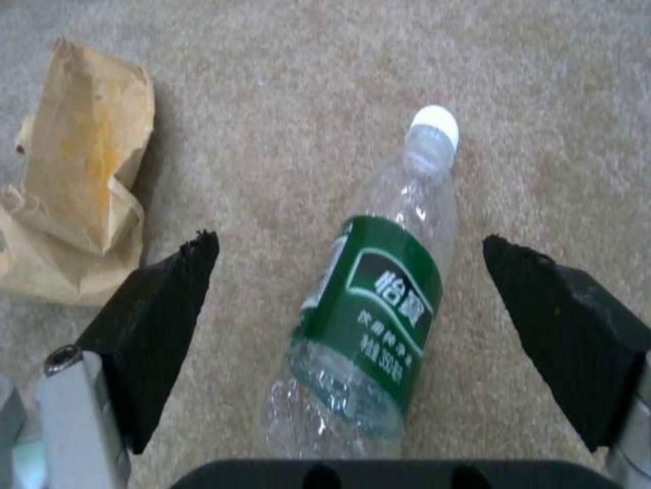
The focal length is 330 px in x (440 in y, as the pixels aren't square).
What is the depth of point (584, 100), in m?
0.241
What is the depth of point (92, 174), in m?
0.222
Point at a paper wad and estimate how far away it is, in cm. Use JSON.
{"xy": [71, 223], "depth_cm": 19.2}
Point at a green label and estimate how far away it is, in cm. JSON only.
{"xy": [371, 306], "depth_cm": 13.4}
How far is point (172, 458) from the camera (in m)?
0.190
